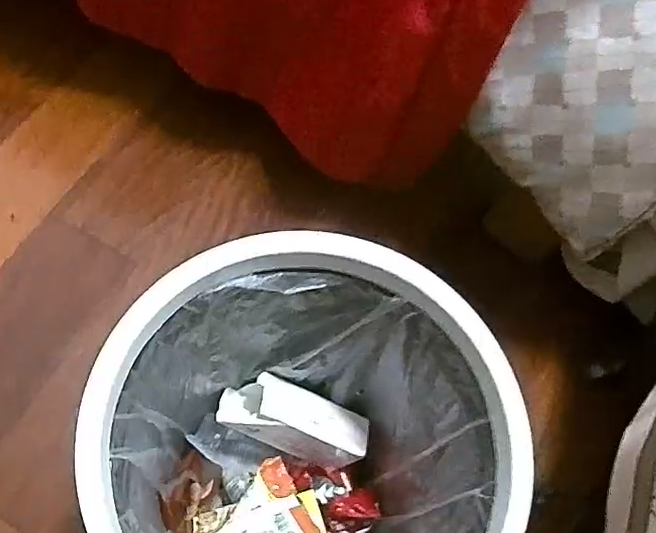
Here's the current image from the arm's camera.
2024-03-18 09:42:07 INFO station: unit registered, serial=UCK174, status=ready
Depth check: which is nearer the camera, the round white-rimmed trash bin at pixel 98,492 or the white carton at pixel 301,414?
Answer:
round white-rimmed trash bin
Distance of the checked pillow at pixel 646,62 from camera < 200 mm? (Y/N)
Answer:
N
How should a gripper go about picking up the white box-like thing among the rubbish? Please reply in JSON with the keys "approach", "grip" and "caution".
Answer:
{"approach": "come down from above through the open top", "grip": "pinch it gently across its narrow sides", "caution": "avoid snagging the plastic liner or the loose wrappers"}
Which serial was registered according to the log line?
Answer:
The registered serial is UCK174.
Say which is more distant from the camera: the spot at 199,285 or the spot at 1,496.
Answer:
spot at 1,496
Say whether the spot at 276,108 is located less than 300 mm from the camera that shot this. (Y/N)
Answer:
N
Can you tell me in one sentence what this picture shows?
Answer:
A round bin with a white rim and a clear plastic liner stands on a wood-look floor with some rubbish inside, near red and checked fabric.
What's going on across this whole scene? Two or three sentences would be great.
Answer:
The camera looks down at a lined, white-rimmed bin holding a white box-like item and some colourful wrappers. Around it is a brown wood-look floor. Red fabric hangs into view at the top, and a checked fabric item in beige, grey and pale blue sits at the upper right.
